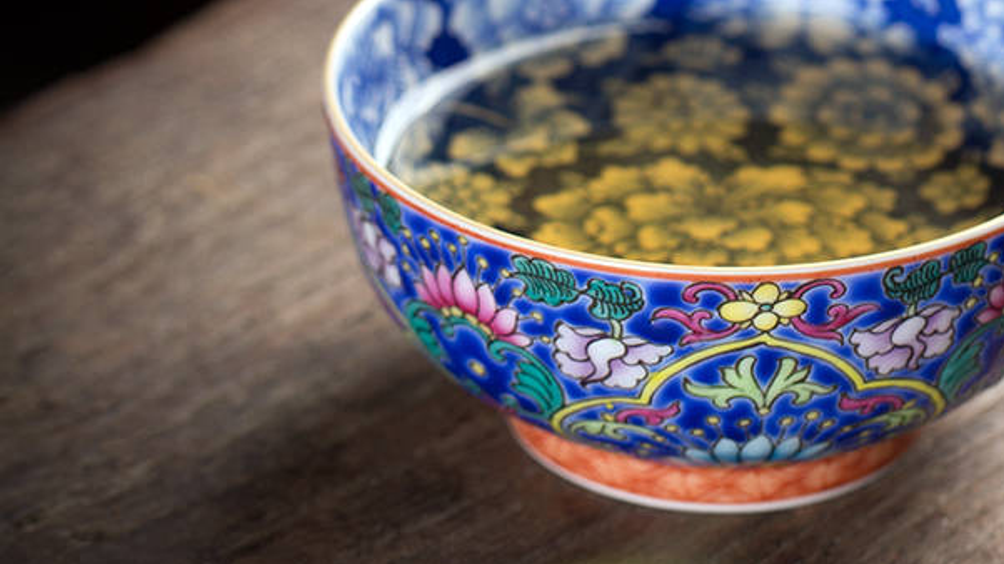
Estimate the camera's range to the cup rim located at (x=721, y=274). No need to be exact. about 243 mm
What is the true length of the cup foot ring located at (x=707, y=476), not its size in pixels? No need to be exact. about 35 mm
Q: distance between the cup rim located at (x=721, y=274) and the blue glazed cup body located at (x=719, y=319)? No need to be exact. about 5 mm
